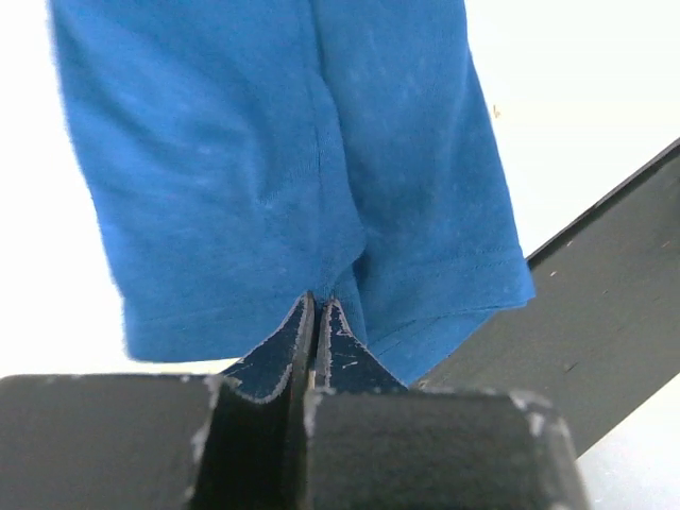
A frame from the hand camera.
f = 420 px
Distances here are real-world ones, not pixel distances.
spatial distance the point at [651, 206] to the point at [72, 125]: 0.291 meters
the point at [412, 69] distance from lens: 0.184 meters
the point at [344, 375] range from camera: 0.080 meters
